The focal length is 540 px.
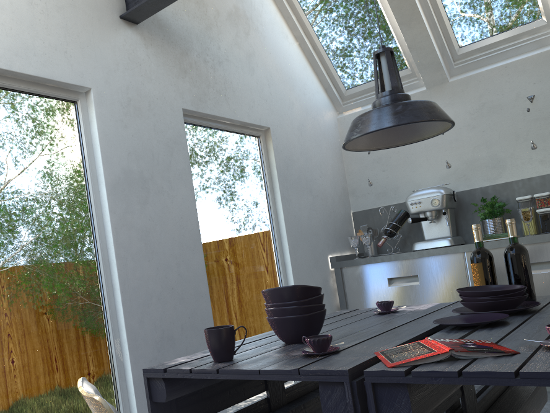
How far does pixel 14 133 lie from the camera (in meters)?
2.46

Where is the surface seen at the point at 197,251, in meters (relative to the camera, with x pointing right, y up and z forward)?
(-0.47, -0.27, 3.24)

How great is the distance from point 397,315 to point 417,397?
1119 mm

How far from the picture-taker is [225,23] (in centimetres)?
397

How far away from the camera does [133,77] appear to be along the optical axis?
10.1ft

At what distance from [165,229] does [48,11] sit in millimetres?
1256

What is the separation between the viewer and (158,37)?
3.33m

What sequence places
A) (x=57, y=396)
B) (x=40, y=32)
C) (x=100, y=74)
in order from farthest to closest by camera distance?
(x=100, y=74) > (x=40, y=32) > (x=57, y=396)

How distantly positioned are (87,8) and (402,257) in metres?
2.78

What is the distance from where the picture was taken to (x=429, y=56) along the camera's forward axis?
4.57 meters

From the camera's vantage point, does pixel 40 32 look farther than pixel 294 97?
No

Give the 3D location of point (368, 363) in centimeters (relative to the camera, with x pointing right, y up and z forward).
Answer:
(25, -42, 146)

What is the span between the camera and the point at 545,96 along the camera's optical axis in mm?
4309

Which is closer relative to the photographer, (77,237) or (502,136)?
(77,237)

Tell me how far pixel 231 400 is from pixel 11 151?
1.50 m

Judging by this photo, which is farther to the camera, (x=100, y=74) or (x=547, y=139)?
(x=547, y=139)

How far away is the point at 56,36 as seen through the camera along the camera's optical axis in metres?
2.68

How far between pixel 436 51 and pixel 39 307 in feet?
11.7

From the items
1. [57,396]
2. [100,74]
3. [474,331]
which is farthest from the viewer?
[100,74]

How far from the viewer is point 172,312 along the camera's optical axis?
2959 millimetres

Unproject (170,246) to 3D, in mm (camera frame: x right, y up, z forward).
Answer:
(-598, -227, 3053)

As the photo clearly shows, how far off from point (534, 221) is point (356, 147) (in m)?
2.36

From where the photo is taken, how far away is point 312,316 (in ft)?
6.25
